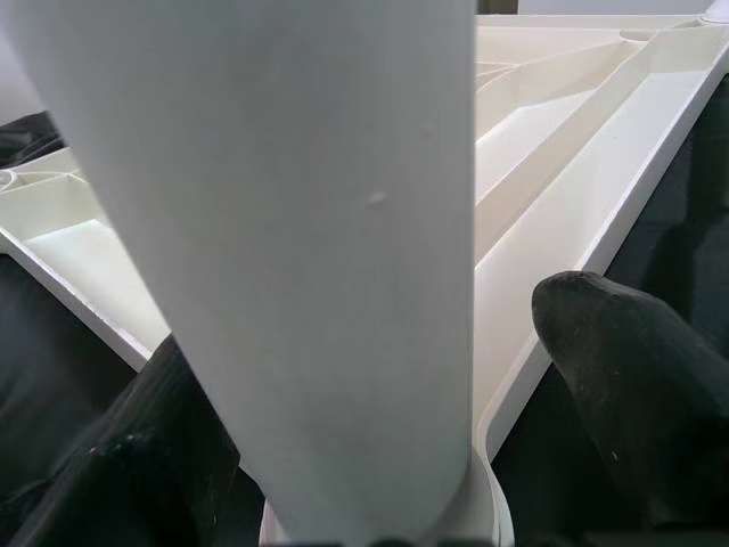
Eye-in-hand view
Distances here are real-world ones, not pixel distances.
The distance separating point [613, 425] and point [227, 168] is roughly 6.8 cm.
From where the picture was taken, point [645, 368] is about 6.7 cm away.
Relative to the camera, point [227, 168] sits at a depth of 5.1 cm.
